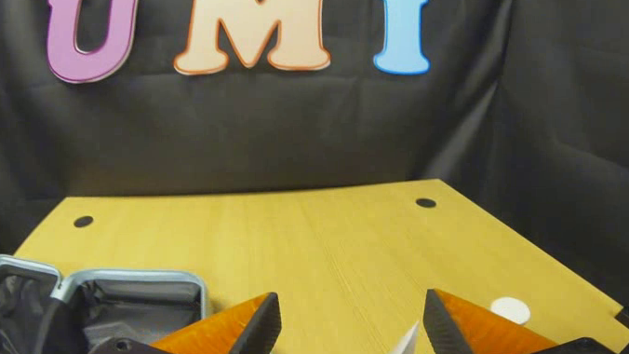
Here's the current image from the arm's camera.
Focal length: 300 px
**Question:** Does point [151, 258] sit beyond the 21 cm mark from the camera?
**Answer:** yes

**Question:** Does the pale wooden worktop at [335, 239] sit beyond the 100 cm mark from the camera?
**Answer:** no

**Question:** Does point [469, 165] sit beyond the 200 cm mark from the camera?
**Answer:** no

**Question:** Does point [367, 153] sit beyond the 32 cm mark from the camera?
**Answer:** yes

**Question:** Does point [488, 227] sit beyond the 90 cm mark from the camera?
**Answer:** no

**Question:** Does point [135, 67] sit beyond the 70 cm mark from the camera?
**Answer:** no

